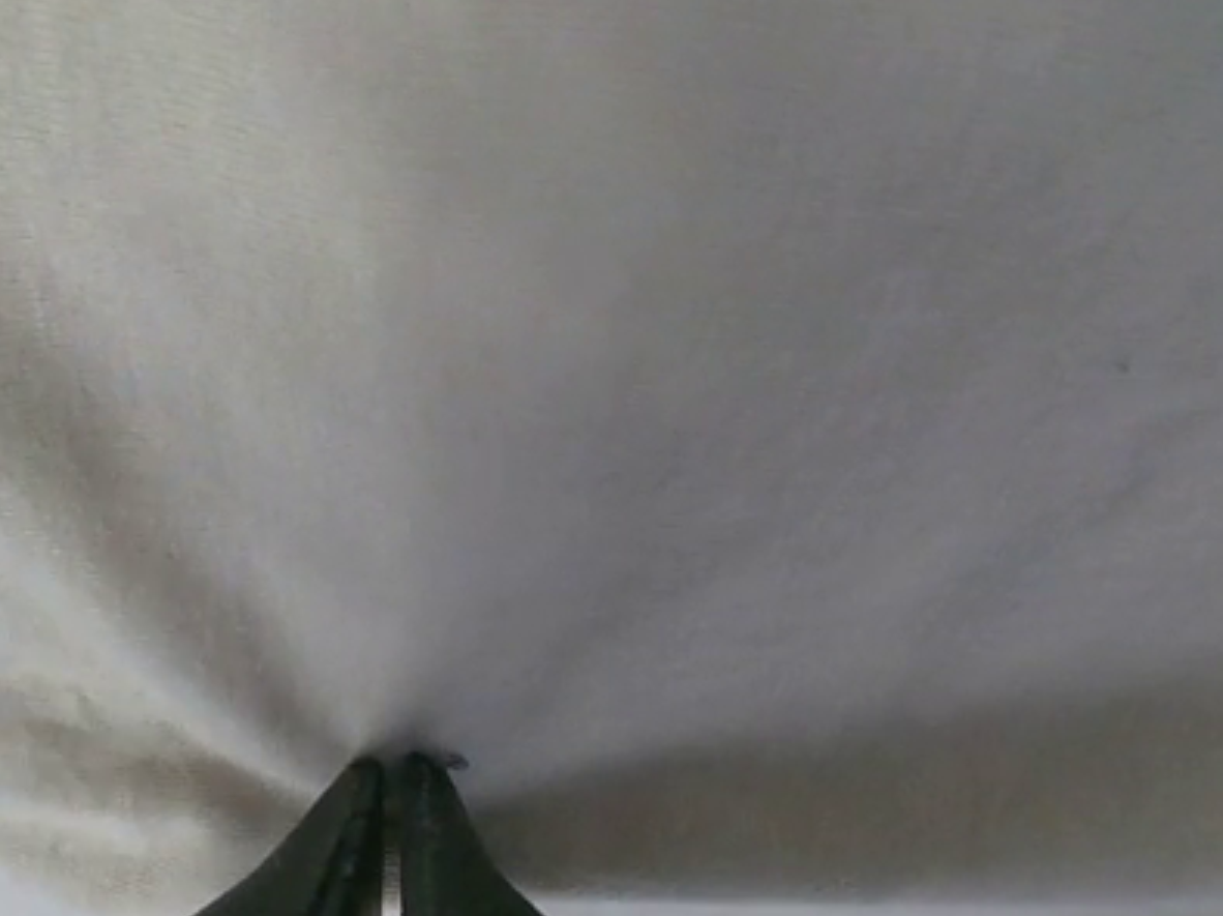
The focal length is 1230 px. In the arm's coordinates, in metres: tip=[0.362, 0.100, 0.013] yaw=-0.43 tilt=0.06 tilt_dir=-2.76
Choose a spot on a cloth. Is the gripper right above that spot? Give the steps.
Cloth: pixel (54, 377)
Going straight down, the gripper lands at: (391, 788)
Error right in the image ≈ -0.025 m
Error up in the image ≈ 0.066 m
Image right, in the arm's axes = (cos(yaw), sin(yaw)) = (cos(-0.43), sin(-0.43)) = (0.909, -0.417)
Image up, in the arm's axes = (-sin(yaw), cos(yaw)) = (0.417, 0.909)
Move = error right * image right + error up * image up = -0.025 * (0.909, -0.417) + 0.066 * (0.417, 0.909) = (0.005, 0.070) m
New position = tip + move = (0.362, 0.100) + (0.005, 0.070) = (0.367, 0.170) m
Length of the move = sqrt(0.005^2 + 0.070^2) = 0.070 m
Lined up (within 0.02 m)? 0.070 >= 0.02, so no
